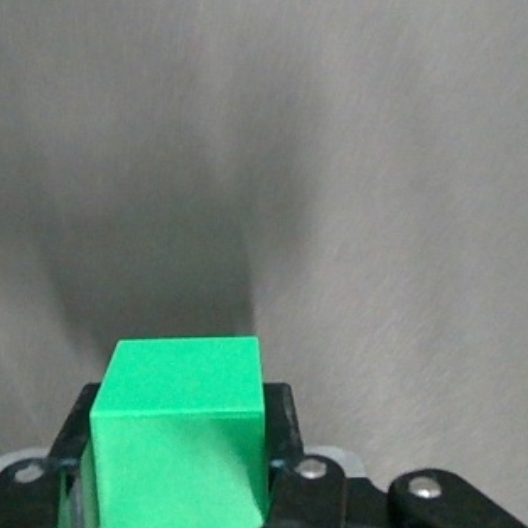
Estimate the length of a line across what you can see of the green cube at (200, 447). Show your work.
True size ≈ 3.4 cm
Edges: (94, 451), (264, 446)
Size in the image = √((264 − 94)² + (451 − 446)²) = 170 px
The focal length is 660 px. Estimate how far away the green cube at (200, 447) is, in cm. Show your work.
Depth = focal length × true size / size in the image = 660 × 3.4 / 170 = 13.2 cm
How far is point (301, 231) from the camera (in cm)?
17.2
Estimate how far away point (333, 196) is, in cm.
17.0
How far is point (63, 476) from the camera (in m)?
0.119
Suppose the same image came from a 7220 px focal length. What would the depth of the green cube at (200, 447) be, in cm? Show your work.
Depth = focal length × true size / size in the image = 7220 × 3.4 / 170 = 144.4 cm
